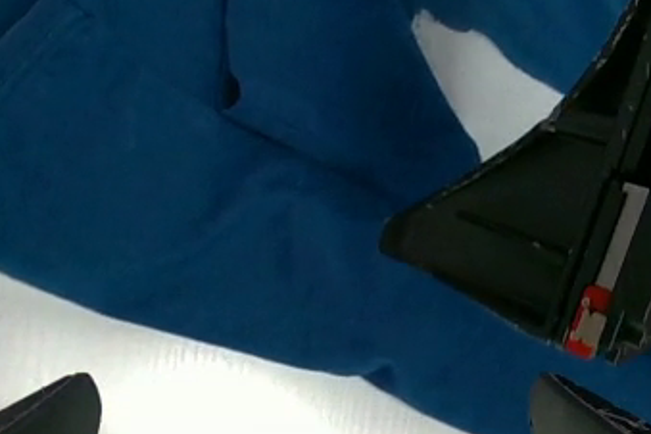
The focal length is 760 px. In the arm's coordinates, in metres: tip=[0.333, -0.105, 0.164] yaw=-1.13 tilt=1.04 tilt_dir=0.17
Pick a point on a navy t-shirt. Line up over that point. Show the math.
Navy t-shirt: at (181, 179)
Going straight down, the gripper lands at: (156, 385)
Gap right in the picture: about 0.007 m
Gap up in the picture: about 0.078 m
Picture right, in the arm's axes = (cos(yaw), sin(yaw)) = (cos(-1.13), sin(-1.13)) = (0.427, -0.904)
Picture up, in the arm's axes = (-sin(yaw), cos(yaw)) = (0.904, 0.427)
Move = gap right * picture right + gap up * picture up = 0.007 * (0.427, -0.904) + 0.078 * (0.904, 0.427) = (0.074, 0.027) m
Goal = tip + move = (0.333, -0.105) + (0.074, 0.027) = (0.407, -0.078) m
Length of the move = sqrt(0.074^2 + 0.027^2) = 0.079 m
Lined up before moving (within 0.02 m)? 0.079 >= 0.02, so no
